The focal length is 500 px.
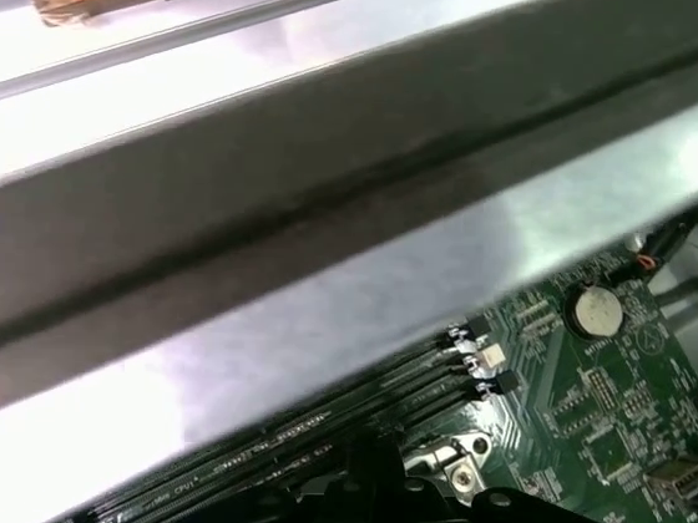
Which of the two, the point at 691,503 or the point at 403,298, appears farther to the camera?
the point at 691,503

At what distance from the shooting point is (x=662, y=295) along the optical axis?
22.6 cm

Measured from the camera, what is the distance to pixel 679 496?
180 millimetres

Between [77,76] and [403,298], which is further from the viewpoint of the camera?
[77,76]

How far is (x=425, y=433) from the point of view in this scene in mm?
177

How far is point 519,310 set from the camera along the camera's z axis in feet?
0.641

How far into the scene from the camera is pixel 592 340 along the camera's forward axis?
0.647ft

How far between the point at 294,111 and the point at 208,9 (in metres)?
0.225

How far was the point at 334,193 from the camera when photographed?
3.2cm

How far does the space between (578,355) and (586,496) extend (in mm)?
52

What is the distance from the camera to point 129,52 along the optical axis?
21.0 centimetres

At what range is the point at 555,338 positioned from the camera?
0.640 feet

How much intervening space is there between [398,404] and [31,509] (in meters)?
0.160

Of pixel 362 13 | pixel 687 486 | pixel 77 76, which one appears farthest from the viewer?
pixel 362 13

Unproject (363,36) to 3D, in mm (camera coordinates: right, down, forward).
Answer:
(7, -104, 226)

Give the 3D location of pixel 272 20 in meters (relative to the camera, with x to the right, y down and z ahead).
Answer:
(-0.035, -0.111, 0.226)

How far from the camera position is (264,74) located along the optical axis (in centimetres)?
21.6

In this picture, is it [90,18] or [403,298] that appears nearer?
[403,298]

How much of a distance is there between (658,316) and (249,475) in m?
0.174

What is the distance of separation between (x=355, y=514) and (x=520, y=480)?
12.3 centimetres

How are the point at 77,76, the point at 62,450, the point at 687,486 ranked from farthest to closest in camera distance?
the point at 77,76 > the point at 687,486 > the point at 62,450

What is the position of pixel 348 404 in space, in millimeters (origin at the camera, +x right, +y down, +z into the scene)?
(0, 50, 175)

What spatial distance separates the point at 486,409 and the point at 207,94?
17.1 centimetres
